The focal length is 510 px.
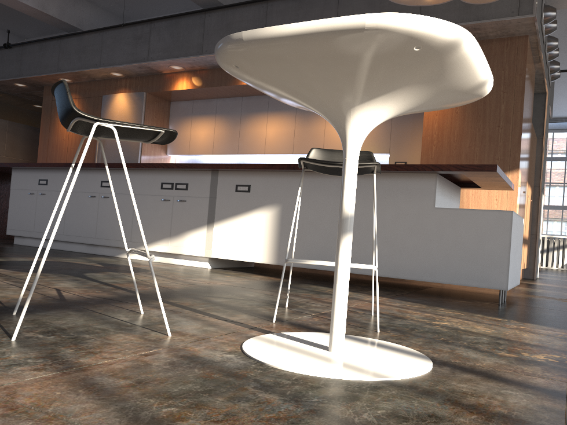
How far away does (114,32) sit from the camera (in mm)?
7984

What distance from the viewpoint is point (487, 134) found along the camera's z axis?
18.4 feet

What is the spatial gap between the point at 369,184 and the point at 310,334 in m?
2.27

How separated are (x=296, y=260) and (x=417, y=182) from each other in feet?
6.21

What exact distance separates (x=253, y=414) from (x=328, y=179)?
324 centimetres

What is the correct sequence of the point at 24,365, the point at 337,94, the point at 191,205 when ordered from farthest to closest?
1. the point at 191,205
2. the point at 337,94
3. the point at 24,365

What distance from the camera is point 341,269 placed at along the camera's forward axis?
1.68m

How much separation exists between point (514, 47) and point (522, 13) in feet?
1.71

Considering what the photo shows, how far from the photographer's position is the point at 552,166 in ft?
44.4

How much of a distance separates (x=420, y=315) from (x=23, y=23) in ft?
33.1

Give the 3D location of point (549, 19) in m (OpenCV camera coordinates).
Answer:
(2.96, -2.14, 5.65)

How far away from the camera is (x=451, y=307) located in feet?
10.4

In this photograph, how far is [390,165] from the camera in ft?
12.5

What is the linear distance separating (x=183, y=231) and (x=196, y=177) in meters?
0.53

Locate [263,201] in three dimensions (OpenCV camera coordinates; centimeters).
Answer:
(-18, -9, 450)

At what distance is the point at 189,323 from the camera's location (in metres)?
2.01

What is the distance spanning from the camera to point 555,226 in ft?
43.9

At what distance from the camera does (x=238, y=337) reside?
1831mm

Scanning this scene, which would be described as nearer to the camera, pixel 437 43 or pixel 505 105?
pixel 437 43

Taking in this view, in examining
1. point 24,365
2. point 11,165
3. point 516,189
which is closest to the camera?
point 24,365

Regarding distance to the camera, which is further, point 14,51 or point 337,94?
point 14,51

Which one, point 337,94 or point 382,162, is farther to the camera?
point 382,162

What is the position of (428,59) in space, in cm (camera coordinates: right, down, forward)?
(39, -41, 138)
